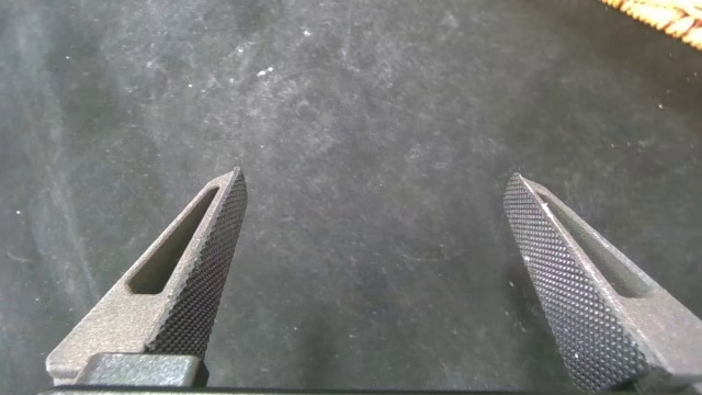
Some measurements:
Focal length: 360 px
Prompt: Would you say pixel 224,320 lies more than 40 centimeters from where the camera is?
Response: no

